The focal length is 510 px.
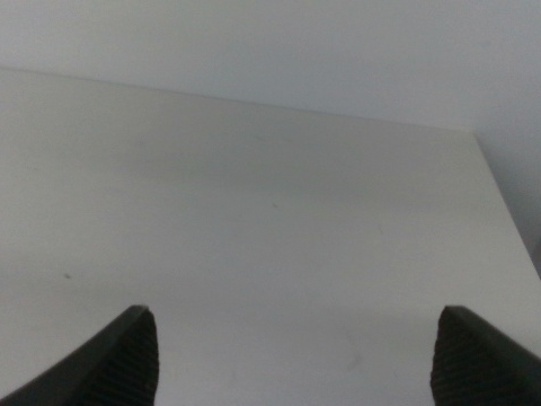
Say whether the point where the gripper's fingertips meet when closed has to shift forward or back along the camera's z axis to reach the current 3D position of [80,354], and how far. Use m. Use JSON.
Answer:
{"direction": "back", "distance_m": 0.027}

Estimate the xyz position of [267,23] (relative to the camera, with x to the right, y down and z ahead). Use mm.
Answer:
(-3, -214, 608)

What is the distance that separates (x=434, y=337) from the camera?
0.361m

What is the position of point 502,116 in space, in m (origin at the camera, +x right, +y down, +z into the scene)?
(0.291, -0.108, 0.643)

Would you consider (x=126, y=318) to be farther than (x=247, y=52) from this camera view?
No

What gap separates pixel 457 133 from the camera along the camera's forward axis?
65.4 cm

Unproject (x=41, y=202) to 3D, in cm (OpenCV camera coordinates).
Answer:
(-19.5, 0.0, 43.8)

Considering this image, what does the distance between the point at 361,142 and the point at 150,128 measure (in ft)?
0.799

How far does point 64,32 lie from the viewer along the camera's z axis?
64.1cm

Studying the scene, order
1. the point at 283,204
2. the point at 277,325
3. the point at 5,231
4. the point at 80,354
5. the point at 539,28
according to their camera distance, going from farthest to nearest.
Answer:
the point at 539,28, the point at 283,204, the point at 5,231, the point at 277,325, the point at 80,354

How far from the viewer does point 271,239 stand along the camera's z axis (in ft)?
1.420

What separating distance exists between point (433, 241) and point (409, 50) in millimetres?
266

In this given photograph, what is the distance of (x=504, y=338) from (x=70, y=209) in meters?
0.400

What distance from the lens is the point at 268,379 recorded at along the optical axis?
320mm

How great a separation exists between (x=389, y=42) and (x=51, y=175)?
1.322ft

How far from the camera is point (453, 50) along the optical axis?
0.603 metres

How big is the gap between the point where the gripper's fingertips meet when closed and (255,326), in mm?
242

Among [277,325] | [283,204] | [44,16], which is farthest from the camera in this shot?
[44,16]

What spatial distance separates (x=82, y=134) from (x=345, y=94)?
1.048 feet

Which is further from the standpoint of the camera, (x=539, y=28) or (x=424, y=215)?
(x=539, y=28)

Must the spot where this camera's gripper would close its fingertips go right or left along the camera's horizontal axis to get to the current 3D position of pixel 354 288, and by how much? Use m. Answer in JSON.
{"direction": "right", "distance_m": 0.058}

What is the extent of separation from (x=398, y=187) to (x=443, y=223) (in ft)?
0.215

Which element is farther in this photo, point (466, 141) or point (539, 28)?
point (466, 141)

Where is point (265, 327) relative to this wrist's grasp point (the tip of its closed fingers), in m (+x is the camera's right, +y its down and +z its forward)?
(-0.011, 0.055, 0.235)

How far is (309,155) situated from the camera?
0.564 m

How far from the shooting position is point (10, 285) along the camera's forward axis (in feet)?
1.175

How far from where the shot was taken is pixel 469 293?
1.325 feet
